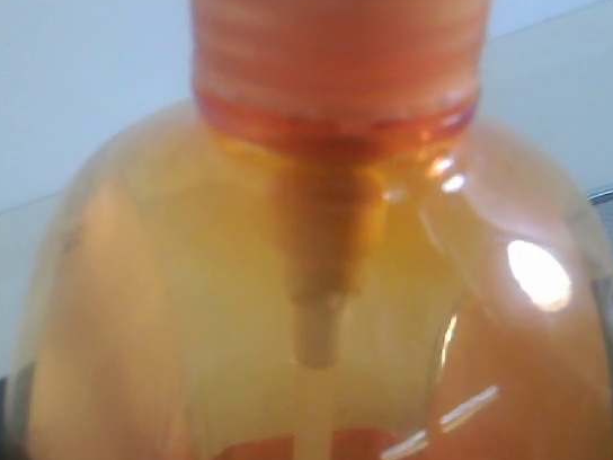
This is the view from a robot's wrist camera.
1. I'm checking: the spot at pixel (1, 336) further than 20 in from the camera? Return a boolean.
False
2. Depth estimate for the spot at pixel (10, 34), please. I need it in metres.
0.435
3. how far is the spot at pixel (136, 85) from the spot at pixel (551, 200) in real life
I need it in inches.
13.8
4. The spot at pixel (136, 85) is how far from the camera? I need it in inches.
19.1
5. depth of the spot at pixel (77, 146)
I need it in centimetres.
51.1
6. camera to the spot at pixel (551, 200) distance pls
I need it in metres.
0.376
